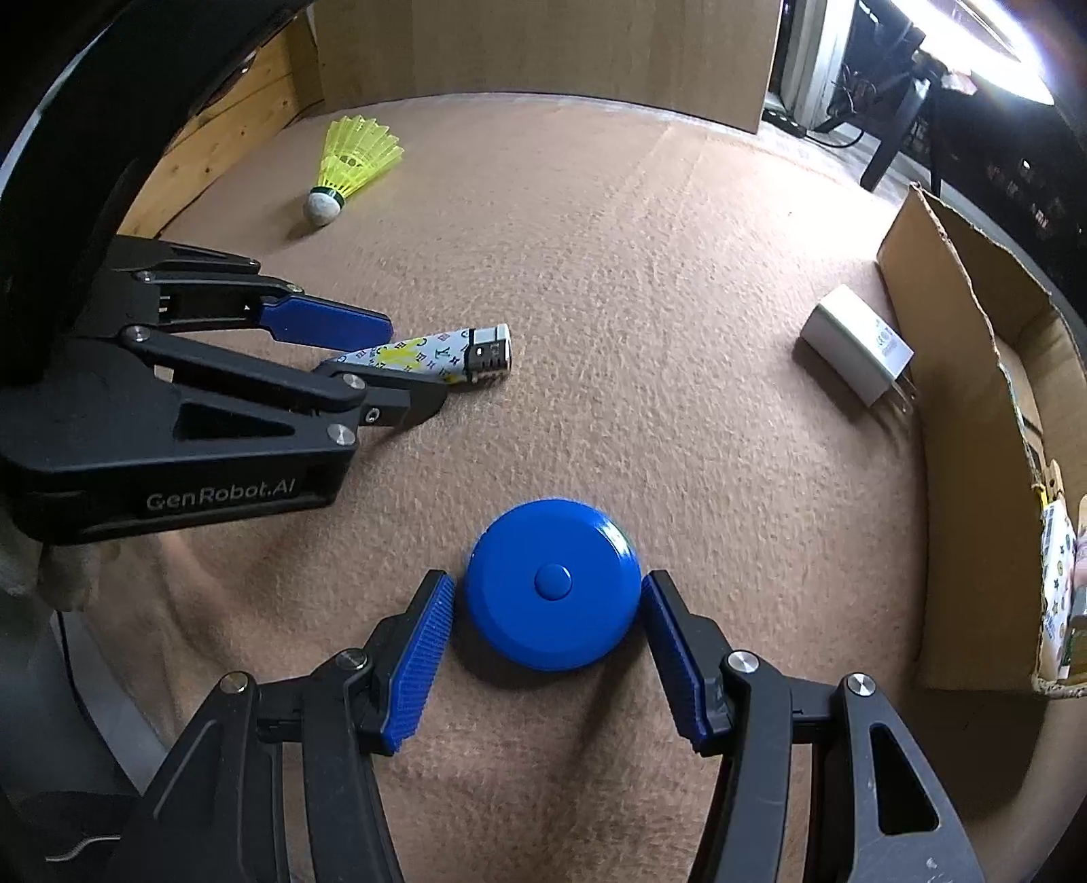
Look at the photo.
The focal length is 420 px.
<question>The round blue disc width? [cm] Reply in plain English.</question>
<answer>Approximately 4.8 cm.</answer>
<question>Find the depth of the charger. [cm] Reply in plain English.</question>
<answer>I'd say 13.3 cm.</answer>
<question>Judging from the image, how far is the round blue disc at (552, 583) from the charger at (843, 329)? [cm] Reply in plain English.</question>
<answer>They're about 15.1 cm apart.</answer>
